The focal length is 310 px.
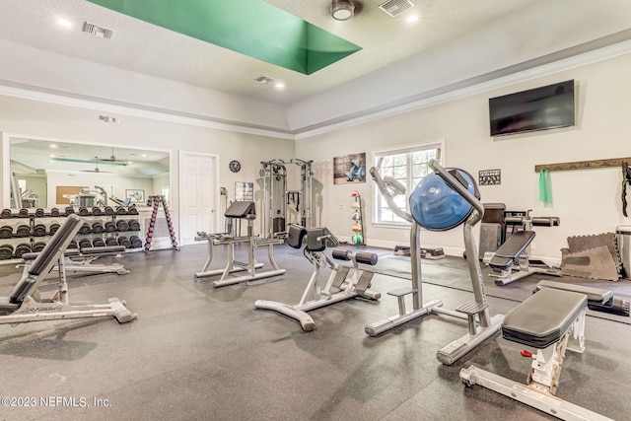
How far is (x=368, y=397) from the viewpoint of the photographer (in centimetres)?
177

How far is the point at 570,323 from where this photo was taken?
5.48 ft

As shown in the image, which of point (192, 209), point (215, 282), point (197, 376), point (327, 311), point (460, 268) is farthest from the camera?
point (192, 209)

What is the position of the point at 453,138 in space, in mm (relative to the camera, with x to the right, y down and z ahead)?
(2713, -1420, 6160)

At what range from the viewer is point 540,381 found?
171 centimetres

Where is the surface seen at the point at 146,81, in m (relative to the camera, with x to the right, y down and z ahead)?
(-3.48, -2.66, 6.43)

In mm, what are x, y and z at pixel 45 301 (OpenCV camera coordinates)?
(-2558, 861, 2963)

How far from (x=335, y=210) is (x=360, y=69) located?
12.1ft

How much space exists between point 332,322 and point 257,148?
22.9 feet

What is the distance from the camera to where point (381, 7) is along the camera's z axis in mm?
4059

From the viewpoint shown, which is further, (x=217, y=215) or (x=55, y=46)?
(x=217, y=215)

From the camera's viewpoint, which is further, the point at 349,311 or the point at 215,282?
the point at 215,282

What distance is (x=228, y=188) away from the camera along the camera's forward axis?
843 cm

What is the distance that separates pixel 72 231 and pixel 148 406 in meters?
1.77

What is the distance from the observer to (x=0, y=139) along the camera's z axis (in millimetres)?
5684

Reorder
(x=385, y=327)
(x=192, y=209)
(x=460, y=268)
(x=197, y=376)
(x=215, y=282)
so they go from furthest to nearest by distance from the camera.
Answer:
(x=192, y=209)
(x=460, y=268)
(x=215, y=282)
(x=385, y=327)
(x=197, y=376)

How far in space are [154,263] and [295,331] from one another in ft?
13.5

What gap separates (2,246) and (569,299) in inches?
317

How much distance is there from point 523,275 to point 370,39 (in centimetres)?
423

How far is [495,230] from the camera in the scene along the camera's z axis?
539 cm

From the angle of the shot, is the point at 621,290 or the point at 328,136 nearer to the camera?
the point at 621,290

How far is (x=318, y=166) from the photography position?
9.04 meters

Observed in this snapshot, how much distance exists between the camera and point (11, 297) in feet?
8.29
